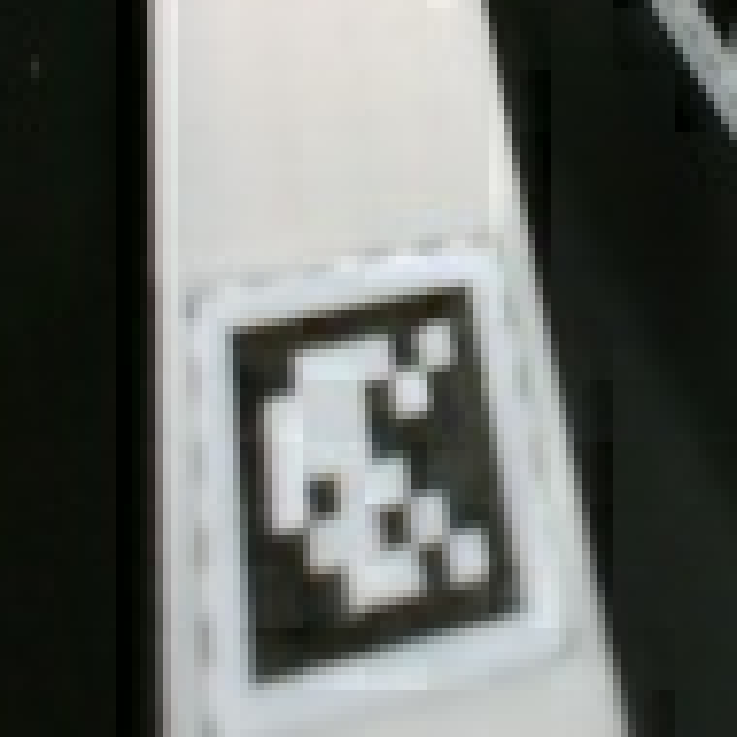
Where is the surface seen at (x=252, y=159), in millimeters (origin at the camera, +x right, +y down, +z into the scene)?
(-10, -10, 109)

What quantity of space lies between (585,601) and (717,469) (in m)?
0.051

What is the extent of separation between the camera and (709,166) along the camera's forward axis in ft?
0.502

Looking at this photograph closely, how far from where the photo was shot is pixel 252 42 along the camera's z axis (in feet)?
0.376

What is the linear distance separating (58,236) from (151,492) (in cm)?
2.6

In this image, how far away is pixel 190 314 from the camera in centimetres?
10.1

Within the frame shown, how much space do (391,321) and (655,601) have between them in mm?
41

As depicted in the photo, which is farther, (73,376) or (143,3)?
(143,3)

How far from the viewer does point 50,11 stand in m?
0.167

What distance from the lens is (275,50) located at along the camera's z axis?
0.114m

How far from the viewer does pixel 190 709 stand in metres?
0.086

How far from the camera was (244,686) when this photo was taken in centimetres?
8.7

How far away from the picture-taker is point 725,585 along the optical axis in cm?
12.6

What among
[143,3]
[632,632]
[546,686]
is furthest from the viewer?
[143,3]

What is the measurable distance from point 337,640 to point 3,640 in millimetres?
51

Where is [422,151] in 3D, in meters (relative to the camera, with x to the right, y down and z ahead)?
(0.005, -0.011, 0.108)

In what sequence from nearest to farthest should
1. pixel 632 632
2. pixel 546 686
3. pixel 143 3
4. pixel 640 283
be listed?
pixel 546 686 → pixel 632 632 → pixel 640 283 → pixel 143 3

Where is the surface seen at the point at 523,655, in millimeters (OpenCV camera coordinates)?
(11, 11, 86)

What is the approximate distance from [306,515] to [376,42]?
0.107 feet

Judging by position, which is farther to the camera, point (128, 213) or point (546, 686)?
point (128, 213)

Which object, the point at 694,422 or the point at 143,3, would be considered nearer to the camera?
the point at 694,422

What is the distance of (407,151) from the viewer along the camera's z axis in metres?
0.108
